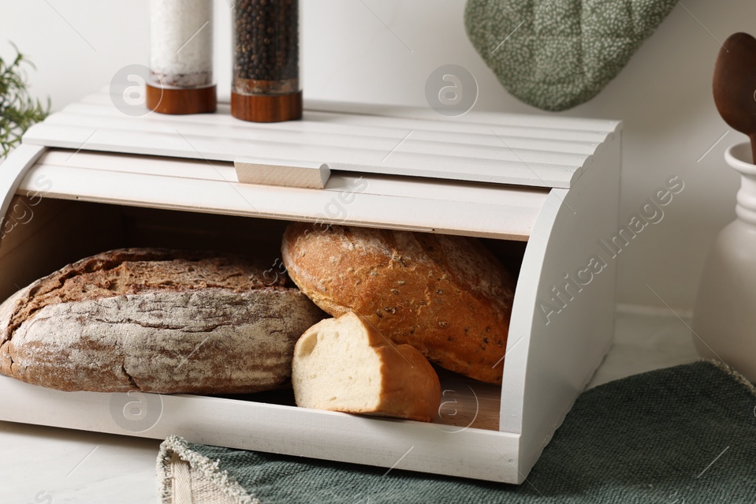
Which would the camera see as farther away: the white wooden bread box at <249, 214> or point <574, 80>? point <574, 80>
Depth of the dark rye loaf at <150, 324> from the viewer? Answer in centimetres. 103.9
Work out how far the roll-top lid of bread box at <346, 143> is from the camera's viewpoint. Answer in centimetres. 109.5
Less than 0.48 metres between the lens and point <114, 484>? no
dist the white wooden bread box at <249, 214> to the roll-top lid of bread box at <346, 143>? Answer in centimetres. 9.7
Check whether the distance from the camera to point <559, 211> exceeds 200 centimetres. no
